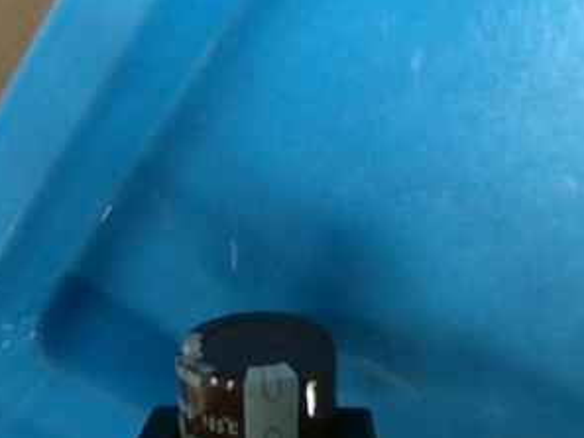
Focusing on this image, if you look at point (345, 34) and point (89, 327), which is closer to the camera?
point (345, 34)

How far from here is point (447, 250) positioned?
162 millimetres

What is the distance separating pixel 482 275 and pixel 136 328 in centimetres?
7.9

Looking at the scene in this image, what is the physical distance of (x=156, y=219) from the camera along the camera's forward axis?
0.17 metres

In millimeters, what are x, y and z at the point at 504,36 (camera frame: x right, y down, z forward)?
(41, -35, 144)

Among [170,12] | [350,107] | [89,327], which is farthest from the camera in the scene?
[89,327]

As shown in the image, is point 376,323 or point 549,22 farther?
point 376,323

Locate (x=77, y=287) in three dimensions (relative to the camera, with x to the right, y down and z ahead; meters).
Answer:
(-0.048, 0.015, 0.171)

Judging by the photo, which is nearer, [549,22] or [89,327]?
[549,22]

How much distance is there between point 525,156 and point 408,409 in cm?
6.7

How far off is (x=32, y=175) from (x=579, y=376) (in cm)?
12.5

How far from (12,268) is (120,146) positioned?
0.03 m

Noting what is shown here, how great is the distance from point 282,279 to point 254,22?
2.22 inches

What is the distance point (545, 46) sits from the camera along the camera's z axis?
0.14m

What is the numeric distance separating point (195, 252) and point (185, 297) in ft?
0.04

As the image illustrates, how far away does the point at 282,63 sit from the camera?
0.15 m

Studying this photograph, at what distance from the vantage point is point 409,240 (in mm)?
162

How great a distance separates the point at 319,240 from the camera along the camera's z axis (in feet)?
0.54

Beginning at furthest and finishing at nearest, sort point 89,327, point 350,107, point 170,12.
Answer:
point 89,327, point 350,107, point 170,12

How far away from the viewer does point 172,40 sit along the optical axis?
142mm

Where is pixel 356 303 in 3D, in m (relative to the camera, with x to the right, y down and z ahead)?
(0.014, 0.019, 0.170)

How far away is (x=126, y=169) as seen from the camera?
15.9 cm

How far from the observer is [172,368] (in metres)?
0.18
